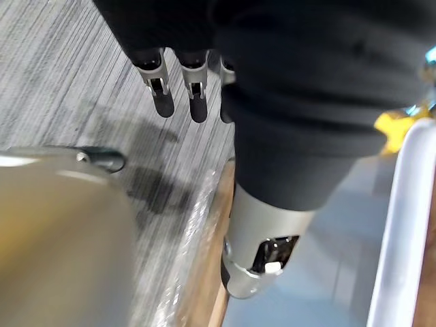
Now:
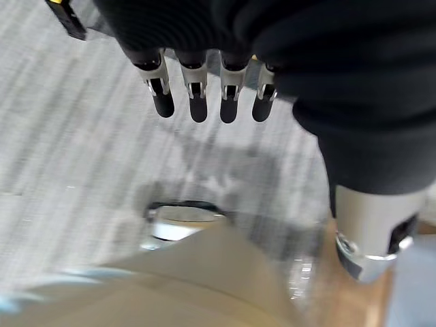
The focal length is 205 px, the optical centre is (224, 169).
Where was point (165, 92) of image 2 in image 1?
on the gripper
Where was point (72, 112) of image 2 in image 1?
out of view
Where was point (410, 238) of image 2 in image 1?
moved
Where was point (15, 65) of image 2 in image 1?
out of view
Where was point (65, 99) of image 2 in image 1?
out of view
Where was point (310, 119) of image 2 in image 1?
on the gripper
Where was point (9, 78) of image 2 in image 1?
out of view
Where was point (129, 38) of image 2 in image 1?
on the gripper
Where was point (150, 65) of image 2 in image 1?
on the gripper
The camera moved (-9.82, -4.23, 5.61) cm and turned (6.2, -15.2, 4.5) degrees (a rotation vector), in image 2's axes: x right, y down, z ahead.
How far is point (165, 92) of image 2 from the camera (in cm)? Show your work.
In image 1: it moves with the camera, so can't triangulate
Depth by eye ≈ 14.4 cm
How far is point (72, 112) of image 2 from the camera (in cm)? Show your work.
In image 1: out of view, so can't triangulate
Depth by eye ≈ 51.3 cm
